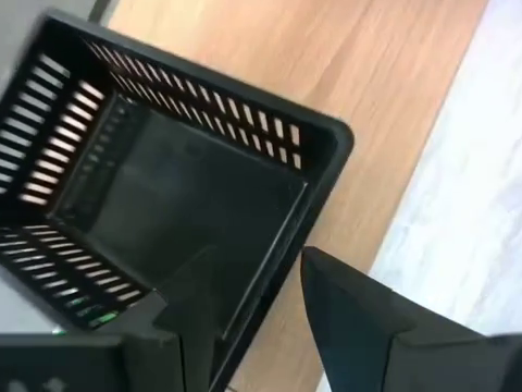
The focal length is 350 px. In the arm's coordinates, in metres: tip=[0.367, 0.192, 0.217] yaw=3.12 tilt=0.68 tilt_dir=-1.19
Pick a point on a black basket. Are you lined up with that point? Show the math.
Black basket: pixel (150, 196)
Going straight down, the gripper lands at: (315, 281)
Offset right in the picture ≈ -0.155 m
Offset up in the picture ≈ 0.085 m
Picture right, in the arm's axes = (cos(yaw), sin(yaw)) = (cos(3.12), sin(3.12)) = (-1.000, 0.022)
Picture up, in the arm's axes = (-sin(yaw), cos(yaw)) = (-0.022, -1.000)
Move = offset right · picture right + offset up · picture up = -0.155 · (-1.000, 0.022) + 0.085 · (-0.022, -1.000) = (0.153, -0.088) m
New position = tip + move = (0.367, 0.192) + (0.153, -0.088) = (0.520, 0.104) m
Length of the move = √(0.153² + (-0.088)²) = 0.177 m
Lined up (within 0.02 m)? 0.177 ≥ 0.02, so no
